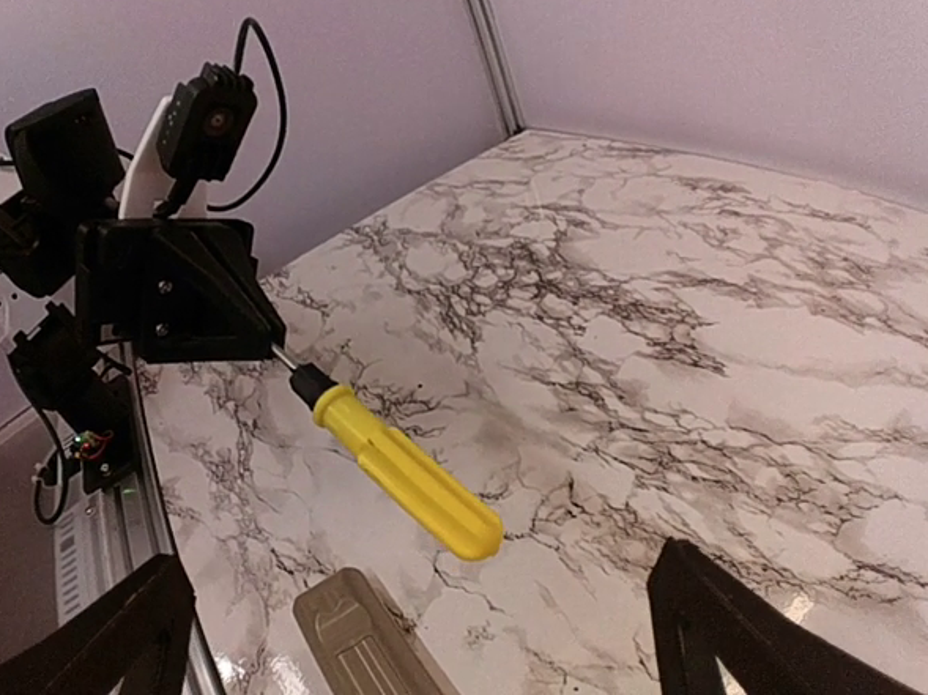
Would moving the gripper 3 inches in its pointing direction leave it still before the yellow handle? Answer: No.
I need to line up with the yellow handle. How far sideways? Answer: Right 0.2 inches.
